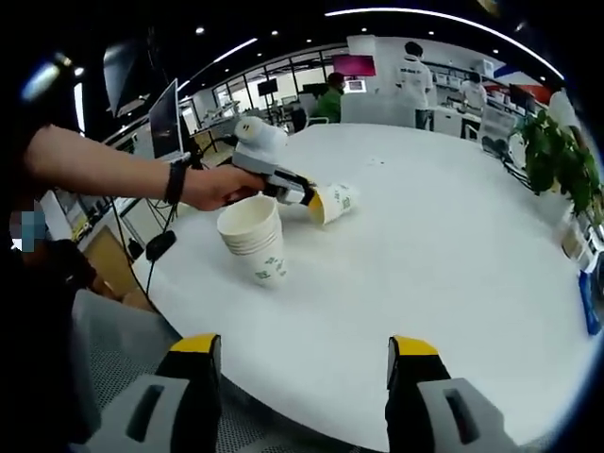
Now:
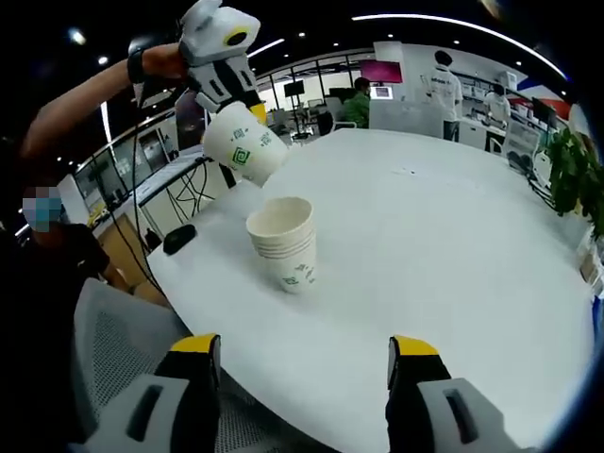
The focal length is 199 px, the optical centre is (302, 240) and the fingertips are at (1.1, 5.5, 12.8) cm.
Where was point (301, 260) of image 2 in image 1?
[270, 254]
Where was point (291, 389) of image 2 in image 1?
[284, 382]
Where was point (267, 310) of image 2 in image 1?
[247, 307]
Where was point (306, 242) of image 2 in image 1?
[273, 236]
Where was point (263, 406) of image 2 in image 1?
[262, 403]
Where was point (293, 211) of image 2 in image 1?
[259, 207]
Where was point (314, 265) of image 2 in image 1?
[283, 257]
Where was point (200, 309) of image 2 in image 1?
[186, 310]
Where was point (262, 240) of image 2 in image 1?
[232, 238]
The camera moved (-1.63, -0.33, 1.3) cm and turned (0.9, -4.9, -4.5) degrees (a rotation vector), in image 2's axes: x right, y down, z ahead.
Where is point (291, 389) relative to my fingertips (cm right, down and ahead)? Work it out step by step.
In image 1: (284, 382)
Lens distortion: too large to triangulate
Depth ~ 16.9 cm
Right of the camera ~ -1.2 cm
Down from the camera ~ 15.9 cm
Offset = (right, down, depth) - fingertips = (-1.2, 15.9, 16.9) - (1.1, 5.5, 12.8) = (-2.3, 10.4, 4.1) cm
Between the fingers? no
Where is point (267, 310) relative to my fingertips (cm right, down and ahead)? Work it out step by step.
In image 1: (247, 307)
Lens distortion: small
With the camera's turn undone = (247, 307) rotated by (-0.9, 4.9, 4.5) degrees = (260, 305)
Parallax in x = 260 - 267 = -7 px, too small to triangulate
Depth ~ 25.2 cm
Right of the camera ~ -4.7 cm
Down from the camera ~ 9.4 cm
Offset = (right, down, depth) - fingertips = (-4.7, 9.4, 25.2) - (1.1, 5.5, 12.8) = (-5.8, 3.9, 12.4) cm
Between the fingers? no
